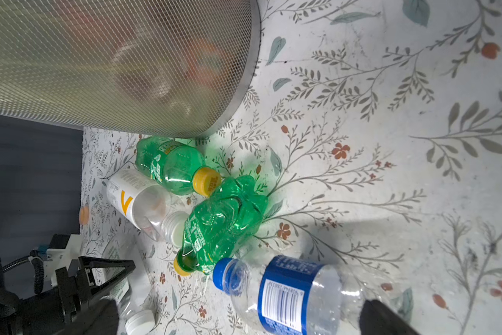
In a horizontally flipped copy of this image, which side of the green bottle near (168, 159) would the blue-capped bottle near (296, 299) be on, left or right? left
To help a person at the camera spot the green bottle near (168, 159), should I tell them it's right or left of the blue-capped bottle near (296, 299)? left
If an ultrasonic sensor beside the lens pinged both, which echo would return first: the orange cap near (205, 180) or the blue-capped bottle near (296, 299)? the blue-capped bottle
